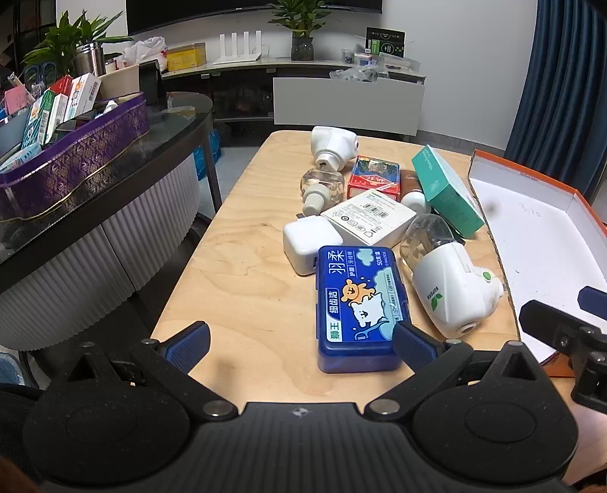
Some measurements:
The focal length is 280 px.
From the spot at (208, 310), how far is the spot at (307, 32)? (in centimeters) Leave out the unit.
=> 130.5
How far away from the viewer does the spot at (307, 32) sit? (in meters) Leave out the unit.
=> 0.968
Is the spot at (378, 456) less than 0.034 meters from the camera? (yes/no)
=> no
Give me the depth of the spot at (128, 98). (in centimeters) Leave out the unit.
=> 33.2
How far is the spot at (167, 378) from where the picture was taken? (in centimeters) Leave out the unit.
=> 7.1
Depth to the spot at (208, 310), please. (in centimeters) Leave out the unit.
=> 21.5
